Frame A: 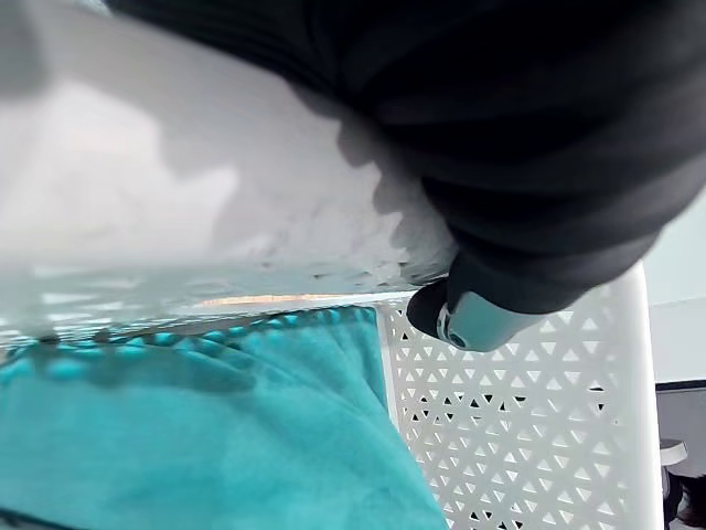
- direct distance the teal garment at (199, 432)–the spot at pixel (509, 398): 16.2 centimeters
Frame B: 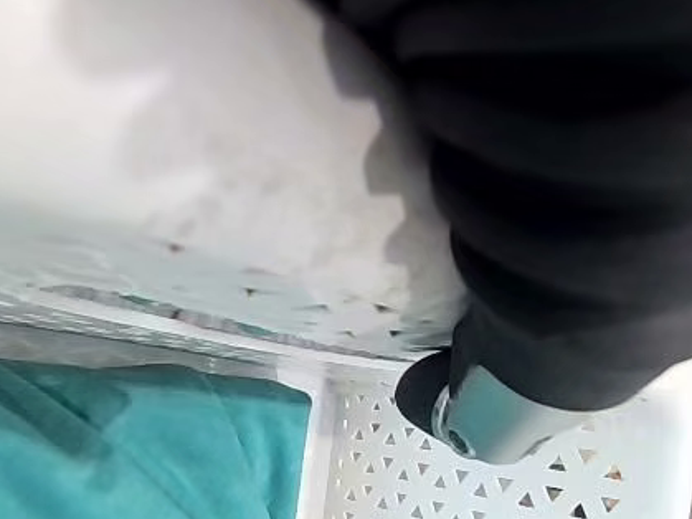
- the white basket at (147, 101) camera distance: 4.7 centimeters
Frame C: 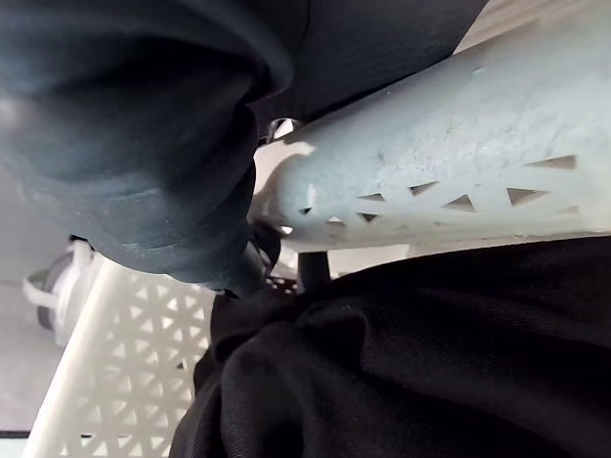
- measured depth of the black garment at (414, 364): 7.8 centimeters
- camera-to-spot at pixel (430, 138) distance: 6.2 centimeters
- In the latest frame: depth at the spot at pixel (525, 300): 8.5 centimeters
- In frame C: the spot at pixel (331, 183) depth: 8.1 centimeters
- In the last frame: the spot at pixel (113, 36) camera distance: 3.5 centimeters
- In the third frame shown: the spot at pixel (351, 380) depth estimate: 7.9 centimeters
